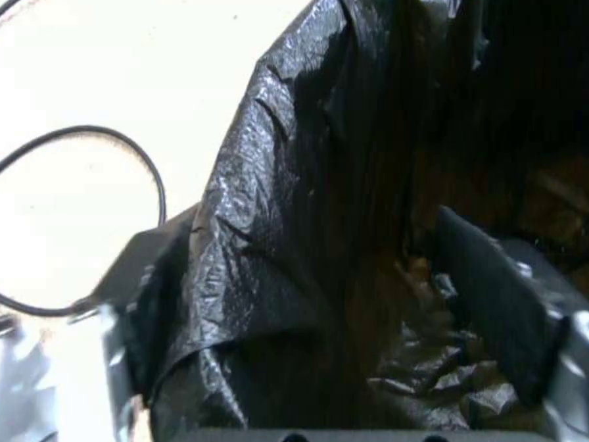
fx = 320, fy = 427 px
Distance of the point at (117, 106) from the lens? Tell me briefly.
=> The camera is 34.7 centimetres from the point at (117, 106).
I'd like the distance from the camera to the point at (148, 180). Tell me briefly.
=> Approximately 32.7 centimetres.
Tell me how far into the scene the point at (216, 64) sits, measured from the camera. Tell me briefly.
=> It's roughly 37.0 centimetres from the lens.
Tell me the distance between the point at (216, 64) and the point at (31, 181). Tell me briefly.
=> That's roughly 20.7 centimetres.
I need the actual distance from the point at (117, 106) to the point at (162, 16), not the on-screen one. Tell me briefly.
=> Best guess: 10.3 centimetres.
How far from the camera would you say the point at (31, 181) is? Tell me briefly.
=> Estimated at 31.7 centimetres.
